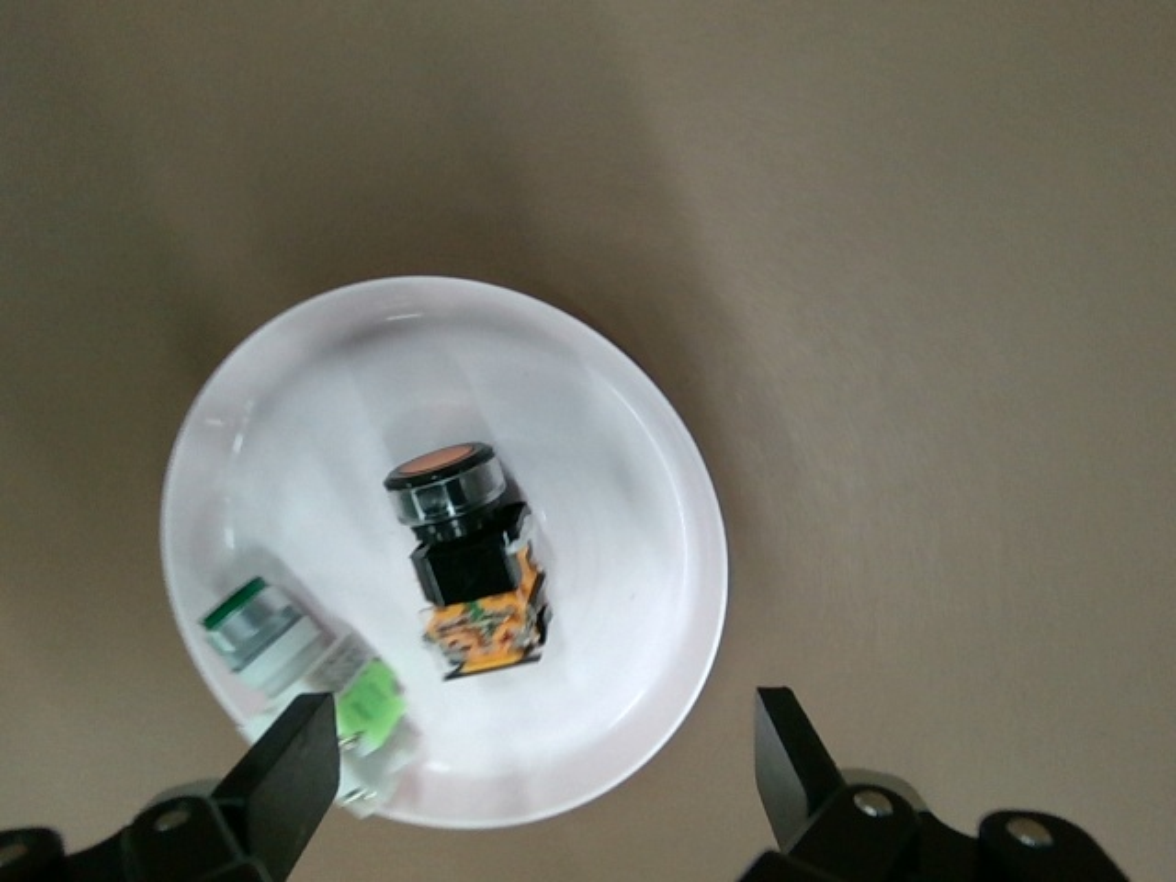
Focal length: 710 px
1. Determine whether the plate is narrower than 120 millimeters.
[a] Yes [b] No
[b] No
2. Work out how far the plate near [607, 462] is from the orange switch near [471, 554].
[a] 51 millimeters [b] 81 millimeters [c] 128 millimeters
[a] 51 millimeters
